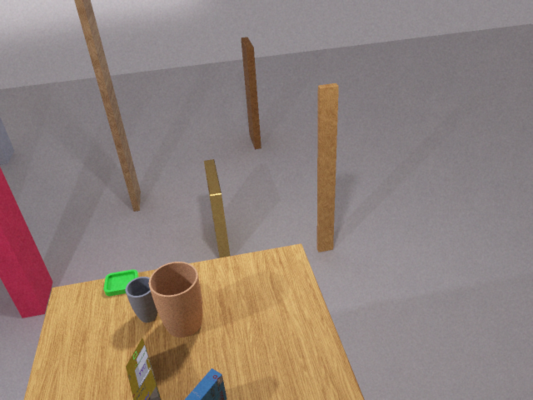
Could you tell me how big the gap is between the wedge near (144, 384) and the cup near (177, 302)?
57 mm

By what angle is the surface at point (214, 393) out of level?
90°

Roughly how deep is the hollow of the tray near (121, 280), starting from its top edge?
8 mm

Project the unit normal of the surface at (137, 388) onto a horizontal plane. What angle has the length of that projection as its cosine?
37°

